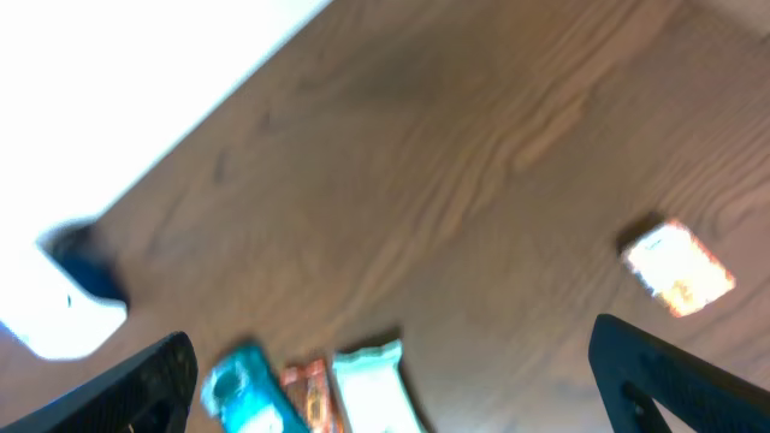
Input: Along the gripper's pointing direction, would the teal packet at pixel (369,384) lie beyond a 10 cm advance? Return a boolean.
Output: True
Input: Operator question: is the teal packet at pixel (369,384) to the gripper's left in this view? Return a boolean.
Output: True
